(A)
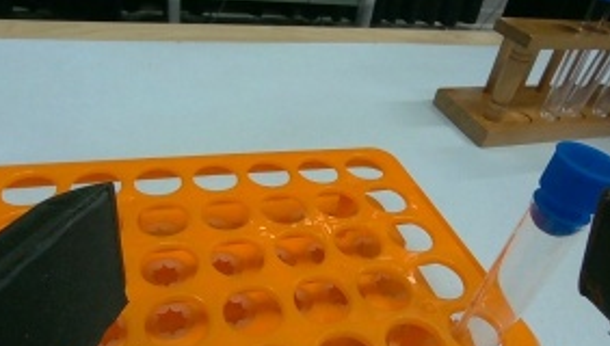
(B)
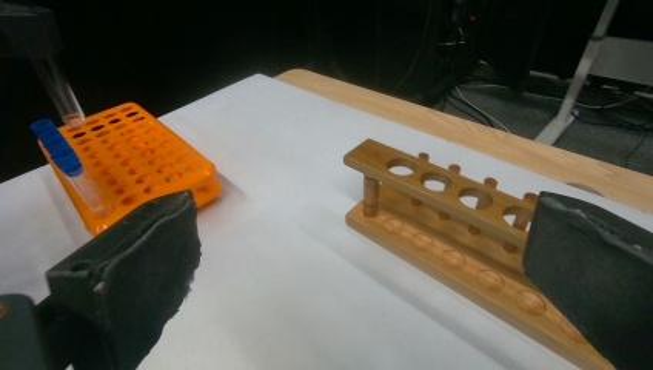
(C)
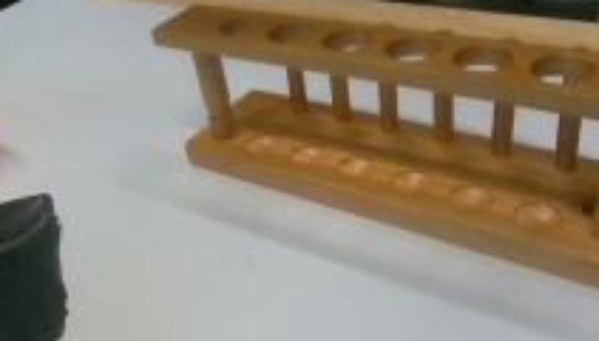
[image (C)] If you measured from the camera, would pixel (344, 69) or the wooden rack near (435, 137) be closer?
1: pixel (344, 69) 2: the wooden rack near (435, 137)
1
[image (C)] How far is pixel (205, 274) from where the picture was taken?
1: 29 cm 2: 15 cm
1
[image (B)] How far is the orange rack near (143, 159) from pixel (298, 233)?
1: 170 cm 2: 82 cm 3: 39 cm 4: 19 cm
4
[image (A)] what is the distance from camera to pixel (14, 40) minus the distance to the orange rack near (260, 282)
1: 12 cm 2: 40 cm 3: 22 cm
3
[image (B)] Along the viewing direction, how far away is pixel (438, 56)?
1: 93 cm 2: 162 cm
2
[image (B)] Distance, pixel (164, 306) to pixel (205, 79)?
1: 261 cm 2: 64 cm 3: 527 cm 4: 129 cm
4
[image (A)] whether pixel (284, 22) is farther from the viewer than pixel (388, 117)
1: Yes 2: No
1
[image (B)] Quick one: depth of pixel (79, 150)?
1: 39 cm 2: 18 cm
1
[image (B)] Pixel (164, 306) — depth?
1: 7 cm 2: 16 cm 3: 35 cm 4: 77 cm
1
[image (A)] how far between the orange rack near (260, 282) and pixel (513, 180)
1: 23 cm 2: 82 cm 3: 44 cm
1
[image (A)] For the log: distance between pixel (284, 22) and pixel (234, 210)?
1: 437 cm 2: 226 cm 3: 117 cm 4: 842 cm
2
